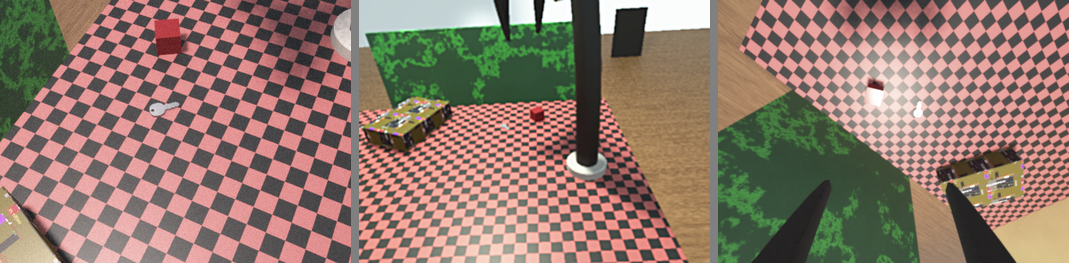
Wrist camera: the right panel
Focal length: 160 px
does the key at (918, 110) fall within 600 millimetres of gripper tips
Yep
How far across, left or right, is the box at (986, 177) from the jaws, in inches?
9.5 inches to the right.
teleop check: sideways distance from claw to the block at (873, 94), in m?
Approximately 0.034 metres to the left.
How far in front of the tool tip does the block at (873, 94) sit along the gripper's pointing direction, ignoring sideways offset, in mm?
Approx. 219 millimetres.
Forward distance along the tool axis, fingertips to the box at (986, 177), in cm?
20.1 centimetres forward.
